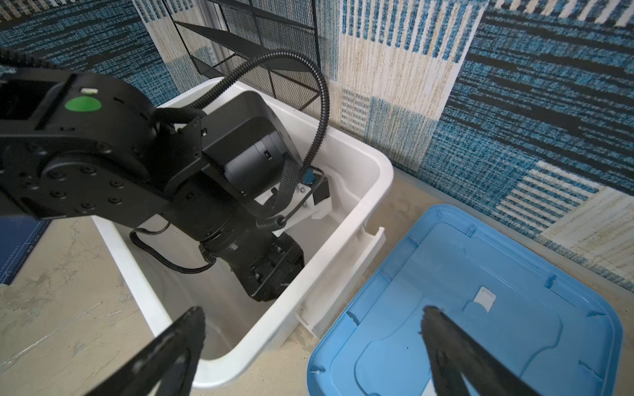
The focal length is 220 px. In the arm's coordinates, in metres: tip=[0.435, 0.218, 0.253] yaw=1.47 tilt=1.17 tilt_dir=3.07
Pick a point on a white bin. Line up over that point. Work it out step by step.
White bin: at (276, 318)
Where the gripper would land: (322, 370)
Gap right in the image ≈ -0.028 m
Gap up in the image ≈ 0.016 m
Image right, in the arm's axes = (cos(yaw), sin(yaw)) = (cos(1.47), sin(1.47)) = (0.101, 0.995)
Image up, in the arm's axes = (-sin(yaw), cos(yaw)) = (-0.995, 0.101)
Move = gap right × image right + gap up × image up = -0.028 × (0.101, 0.995) + 0.016 × (-0.995, 0.101) = (-0.019, -0.026) m
Target = tip + move = (0.435, 0.218) + (-0.019, -0.026) = (0.416, 0.192) m
Distance to move = √((-0.019)² + (-0.026)²) = 0.032 m
Lined up to begin with (within 0.02 m)? 0.032 ≥ 0.02, so no
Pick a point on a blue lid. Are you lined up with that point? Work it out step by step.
Blue lid: at (549, 327)
Where the gripper would land: (322, 370)
Gap right in the image ≈ 0.284 m
Gap up in the image ≈ 0.036 m
Image right, in the arm's axes = (cos(yaw), sin(yaw)) = (cos(1.47), sin(1.47)) = (0.101, 0.995)
Image up, in the arm's axes = (-sin(yaw), cos(yaw)) = (-0.995, 0.101)
Move = gap right × image right + gap up × image up = 0.284 × (0.101, 0.995) + 0.036 × (-0.995, 0.101) = (-0.007, 0.286) m
Target = tip + move = (0.435, 0.218) + (-0.007, 0.286) = (0.428, 0.504) m
Distance to move = √((-0.007)² + 0.286²) = 0.286 m
Lined up (within 0.02 m)? 0.286 ≥ 0.02, so no
